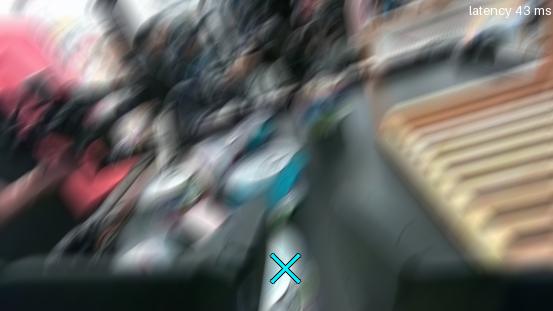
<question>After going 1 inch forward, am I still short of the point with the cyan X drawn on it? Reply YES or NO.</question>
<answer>YES</answer>
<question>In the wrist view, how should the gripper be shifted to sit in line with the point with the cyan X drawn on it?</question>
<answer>In the plane at right angles to the fingers, the tool must move to align with the point with the cyan X drawn on it by 0.1 inches left and 3.5 inches down.</answer>
